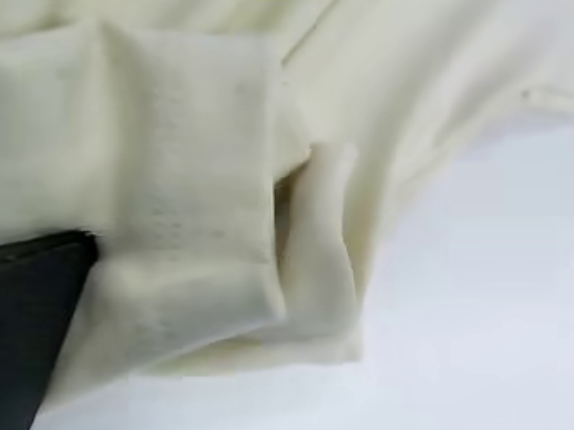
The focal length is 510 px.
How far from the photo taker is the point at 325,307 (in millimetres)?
107

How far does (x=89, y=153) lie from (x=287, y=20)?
0.192 feet

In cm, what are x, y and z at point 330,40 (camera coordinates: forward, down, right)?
(12.8, -4.4, 1.1)

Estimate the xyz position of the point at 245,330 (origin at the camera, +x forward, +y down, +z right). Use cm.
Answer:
(9.9, 2.2, -0.8)

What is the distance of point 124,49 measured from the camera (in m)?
0.098

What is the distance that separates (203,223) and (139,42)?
0.118 feet

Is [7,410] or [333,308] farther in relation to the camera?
[333,308]

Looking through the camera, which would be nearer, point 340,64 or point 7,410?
point 7,410

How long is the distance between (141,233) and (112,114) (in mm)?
22

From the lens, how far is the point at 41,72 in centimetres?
8.9

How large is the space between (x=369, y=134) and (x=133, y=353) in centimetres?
7.9

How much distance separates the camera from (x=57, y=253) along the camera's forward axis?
8.6cm

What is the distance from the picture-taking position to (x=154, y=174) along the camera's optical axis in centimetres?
9.5

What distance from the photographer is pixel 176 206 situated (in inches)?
3.73

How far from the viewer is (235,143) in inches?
3.86

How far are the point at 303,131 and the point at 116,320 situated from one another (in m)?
0.055

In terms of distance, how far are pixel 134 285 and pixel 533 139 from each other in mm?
151

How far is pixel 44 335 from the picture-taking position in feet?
0.288

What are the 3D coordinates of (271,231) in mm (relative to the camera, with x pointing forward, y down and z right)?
(100, 3, -3)

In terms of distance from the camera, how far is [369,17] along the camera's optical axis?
5.32 inches
